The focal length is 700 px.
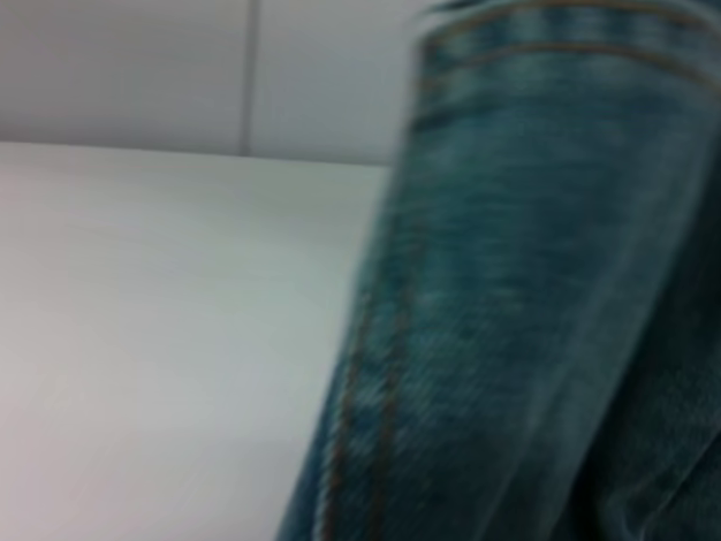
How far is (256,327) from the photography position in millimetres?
402

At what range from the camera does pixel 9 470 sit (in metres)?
0.28

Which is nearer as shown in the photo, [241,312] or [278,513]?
[278,513]

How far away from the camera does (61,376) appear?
333mm

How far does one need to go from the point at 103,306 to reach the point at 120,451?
122mm

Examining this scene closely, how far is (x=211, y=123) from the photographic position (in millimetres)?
639

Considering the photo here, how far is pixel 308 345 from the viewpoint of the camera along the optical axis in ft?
1.29

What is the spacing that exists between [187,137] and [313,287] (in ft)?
0.84

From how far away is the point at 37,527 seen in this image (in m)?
0.25

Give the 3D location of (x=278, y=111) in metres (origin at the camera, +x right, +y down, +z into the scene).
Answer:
(-0.076, -0.148, 0.650)

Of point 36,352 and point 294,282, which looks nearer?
point 36,352

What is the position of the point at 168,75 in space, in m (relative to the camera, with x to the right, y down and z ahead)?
(-0.164, -0.168, 0.606)

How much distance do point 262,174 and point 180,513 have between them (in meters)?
0.41

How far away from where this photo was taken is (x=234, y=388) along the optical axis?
34.7 cm

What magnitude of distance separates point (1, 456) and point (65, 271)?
0.16 meters

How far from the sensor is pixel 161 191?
56.3cm

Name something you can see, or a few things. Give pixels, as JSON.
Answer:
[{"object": "double-stitched hem", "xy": [570, 30]}]

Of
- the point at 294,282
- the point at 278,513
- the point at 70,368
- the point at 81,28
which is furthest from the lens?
the point at 81,28
